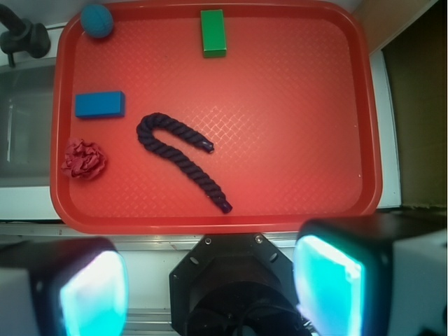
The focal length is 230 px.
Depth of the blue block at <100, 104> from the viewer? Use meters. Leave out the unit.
0.279

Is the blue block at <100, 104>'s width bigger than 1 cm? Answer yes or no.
Yes.

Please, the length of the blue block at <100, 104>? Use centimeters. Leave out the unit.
6.2

